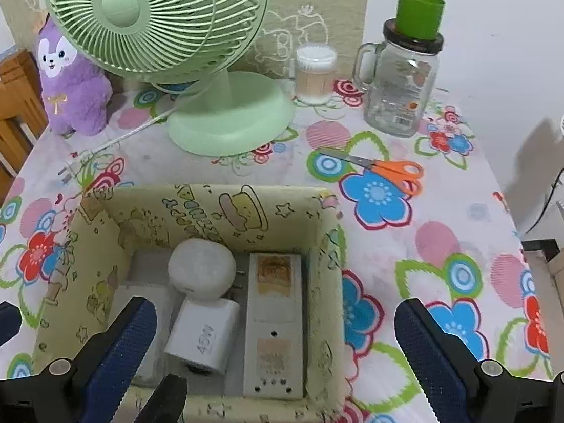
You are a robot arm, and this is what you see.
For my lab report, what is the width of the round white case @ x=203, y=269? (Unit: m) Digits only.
0.055
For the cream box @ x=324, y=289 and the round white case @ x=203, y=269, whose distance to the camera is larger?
round white case
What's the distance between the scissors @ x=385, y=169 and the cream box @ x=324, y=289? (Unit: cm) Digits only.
21.9
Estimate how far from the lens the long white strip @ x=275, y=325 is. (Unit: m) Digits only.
0.233
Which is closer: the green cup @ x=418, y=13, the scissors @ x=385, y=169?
green cup
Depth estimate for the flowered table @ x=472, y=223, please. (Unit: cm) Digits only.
30.9
